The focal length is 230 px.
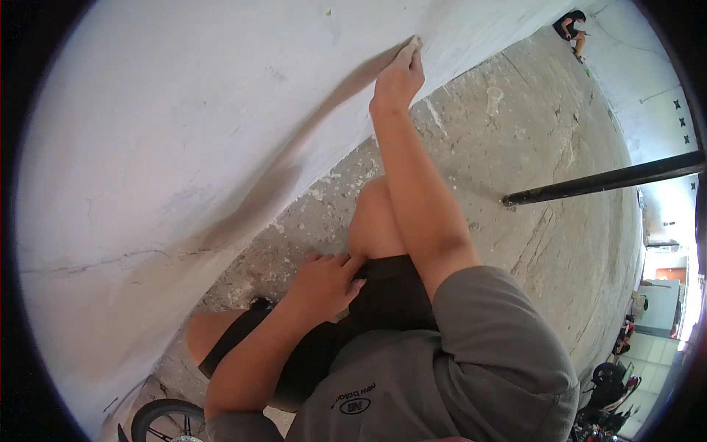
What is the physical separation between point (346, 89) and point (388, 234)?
233 mm

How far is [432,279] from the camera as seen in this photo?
0.293 metres

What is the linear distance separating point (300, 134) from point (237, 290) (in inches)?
22.64

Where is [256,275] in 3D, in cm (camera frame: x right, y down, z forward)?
(-35.4, 16.5, 66.5)

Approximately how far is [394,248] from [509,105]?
120.0cm

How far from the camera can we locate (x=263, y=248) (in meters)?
0.672

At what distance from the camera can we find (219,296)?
623 millimetres

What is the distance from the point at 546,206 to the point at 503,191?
16.19 inches

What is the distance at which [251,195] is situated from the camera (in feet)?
1.179

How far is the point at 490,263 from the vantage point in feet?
2.817

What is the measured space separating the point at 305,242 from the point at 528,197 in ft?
2.763

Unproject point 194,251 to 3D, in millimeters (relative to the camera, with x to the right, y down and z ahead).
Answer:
(-301, 49, 317)

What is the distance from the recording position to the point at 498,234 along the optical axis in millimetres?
874

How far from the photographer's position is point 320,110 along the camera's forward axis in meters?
0.300

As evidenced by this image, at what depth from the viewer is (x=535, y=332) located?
0.448ft

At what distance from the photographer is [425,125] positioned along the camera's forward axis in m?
0.819

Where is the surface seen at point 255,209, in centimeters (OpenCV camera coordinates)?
(-23.8, -3.1, 45.4)
